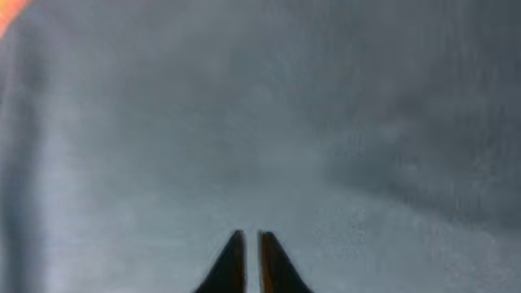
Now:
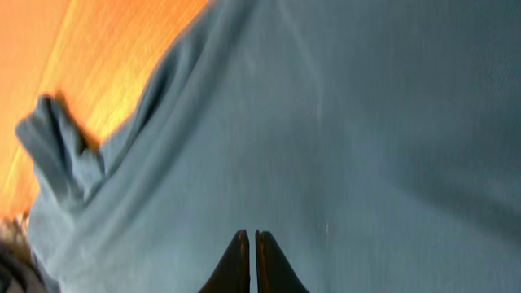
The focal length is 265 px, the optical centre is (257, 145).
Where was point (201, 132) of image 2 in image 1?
[34, 148]
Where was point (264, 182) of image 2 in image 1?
[110, 198]
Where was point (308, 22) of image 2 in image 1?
[117, 40]
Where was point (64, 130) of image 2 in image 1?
out of view
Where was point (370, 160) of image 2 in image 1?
[193, 177]
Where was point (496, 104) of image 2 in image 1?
[271, 134]
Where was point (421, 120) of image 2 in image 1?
[224, 145]
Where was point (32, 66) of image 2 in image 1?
out of view
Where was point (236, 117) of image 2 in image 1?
[67, 135]
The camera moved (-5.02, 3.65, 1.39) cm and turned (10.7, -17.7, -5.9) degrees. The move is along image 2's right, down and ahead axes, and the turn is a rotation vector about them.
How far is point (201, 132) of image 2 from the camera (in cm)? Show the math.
In image 1: (34, 148)
Lens distortion: small
With the camera's turn undone = (34, 148) rotated by (-10.7, 17.7, 5.9) degrees = (145, 178)
Shift in x = 145 - 201 = -56 px
Pixels from centre = 145 - 257 = -112 px
Depth = (focal length * move right - pixels from centre * move ahead) / shift = (265 * (-5.02) - (-112) * 1.39) / (-56) = (-1330.3 - (-155.68)) / (-56) = -1174.62 / (-56) = 21.0 cm
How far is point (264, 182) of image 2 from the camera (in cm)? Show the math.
In image 1: (110, 198)
Lens distortion: small
With the camera's turn undone = (110, 198) rotated by (-10.7, 17.7, 5.9) degrees = (193, 232)
Shift in x = 193 - 264 = -71 px
Pixels from centre = 193 - 257 = -64 px
Depth = (focal length * move right - pixels from centre * move ahead) / shift = (265 * (-5.02) - (-64) * 1.39) / (-71) = (-1330.3 - (-88.96)) / (-71) = -1241.34 / (-71) = 17.5 cm
